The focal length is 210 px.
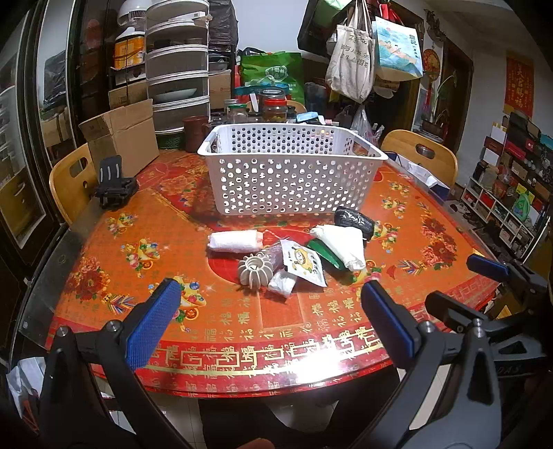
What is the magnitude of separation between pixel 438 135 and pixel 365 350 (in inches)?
97.93

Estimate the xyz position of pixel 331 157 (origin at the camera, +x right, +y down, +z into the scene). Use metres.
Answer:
(0.087, -0.089, 0.291)

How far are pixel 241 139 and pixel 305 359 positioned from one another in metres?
0.441

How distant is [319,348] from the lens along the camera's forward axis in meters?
0.195

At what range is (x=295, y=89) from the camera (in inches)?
44.51

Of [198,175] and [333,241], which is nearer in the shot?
[333,241]

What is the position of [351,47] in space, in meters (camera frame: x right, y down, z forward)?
(0.387, -0.824, 0.719)

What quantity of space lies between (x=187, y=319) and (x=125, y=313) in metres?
0.089

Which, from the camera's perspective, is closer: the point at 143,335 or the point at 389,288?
the point at 143,335

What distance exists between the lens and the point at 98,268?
0.254 m

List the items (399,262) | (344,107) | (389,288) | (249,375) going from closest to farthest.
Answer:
(249,375)
(389,288)
(399,262)
(344,107)

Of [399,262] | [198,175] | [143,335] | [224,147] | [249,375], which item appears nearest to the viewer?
[143,335]

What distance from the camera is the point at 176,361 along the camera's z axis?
0.563 feet

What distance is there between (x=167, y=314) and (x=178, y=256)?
0.221m

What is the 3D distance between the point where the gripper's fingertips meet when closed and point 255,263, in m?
0.120

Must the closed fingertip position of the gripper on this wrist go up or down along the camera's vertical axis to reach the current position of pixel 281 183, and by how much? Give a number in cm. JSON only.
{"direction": "up", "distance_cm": 8.7}

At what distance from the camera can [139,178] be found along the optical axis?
1.642 ft

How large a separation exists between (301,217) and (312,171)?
0.326 ft

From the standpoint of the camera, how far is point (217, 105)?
3.382ft

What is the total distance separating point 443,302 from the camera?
10.2 cm

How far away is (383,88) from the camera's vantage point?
88.1 cm

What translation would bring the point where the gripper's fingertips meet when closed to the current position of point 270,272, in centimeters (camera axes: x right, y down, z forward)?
(-0.1, 2.9, 11.5)

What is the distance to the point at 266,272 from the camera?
0.803 feet

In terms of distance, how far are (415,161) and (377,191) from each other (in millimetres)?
523

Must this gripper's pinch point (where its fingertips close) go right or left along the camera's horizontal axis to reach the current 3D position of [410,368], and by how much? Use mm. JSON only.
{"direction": "right", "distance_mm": 47}

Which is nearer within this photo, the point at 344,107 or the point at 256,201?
the point at 256,201

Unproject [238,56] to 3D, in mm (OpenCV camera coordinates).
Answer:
(-225, -1116, 1143)
